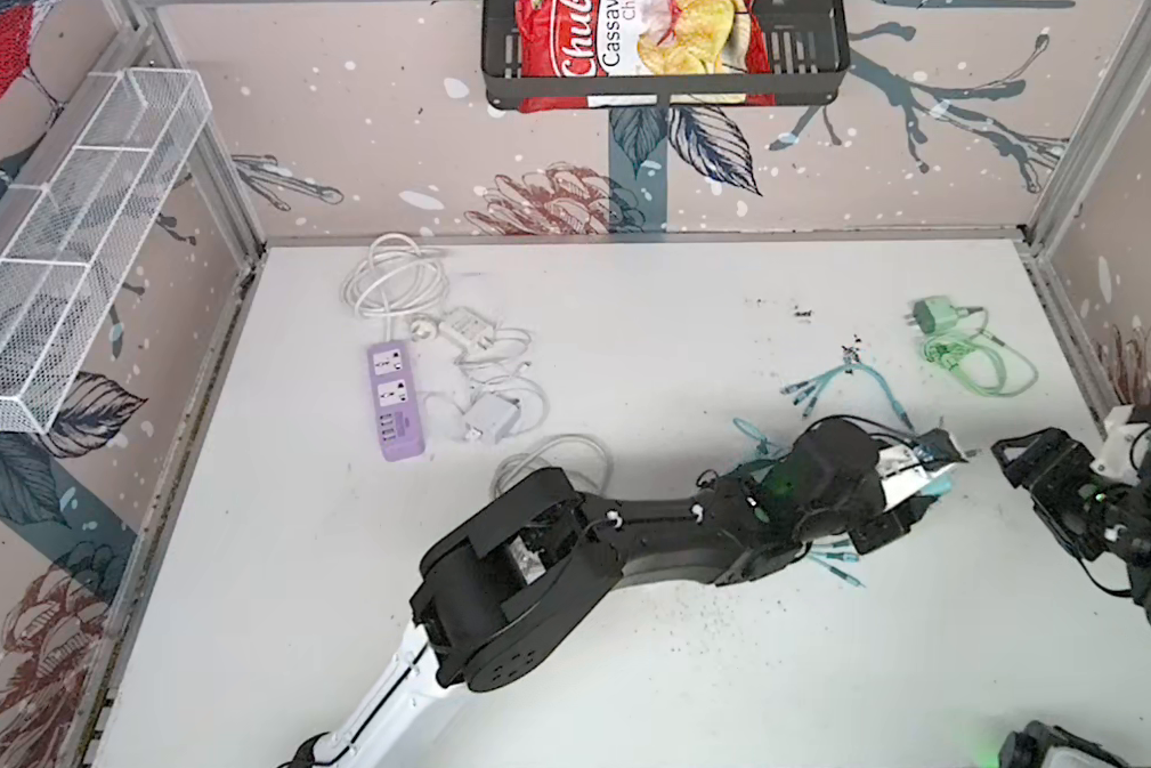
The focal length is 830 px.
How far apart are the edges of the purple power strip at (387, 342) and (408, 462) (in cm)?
16.9
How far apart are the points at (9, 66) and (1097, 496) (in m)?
1.081
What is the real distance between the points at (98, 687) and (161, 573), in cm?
12.4
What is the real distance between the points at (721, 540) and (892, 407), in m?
0.494
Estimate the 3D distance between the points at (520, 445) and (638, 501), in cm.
41.1
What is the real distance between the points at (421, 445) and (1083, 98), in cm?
98.1
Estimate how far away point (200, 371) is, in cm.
115.3
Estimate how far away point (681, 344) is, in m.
1.124
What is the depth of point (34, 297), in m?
0.761
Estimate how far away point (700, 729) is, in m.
0.817
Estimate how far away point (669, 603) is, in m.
0.885
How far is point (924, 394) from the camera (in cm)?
106.8
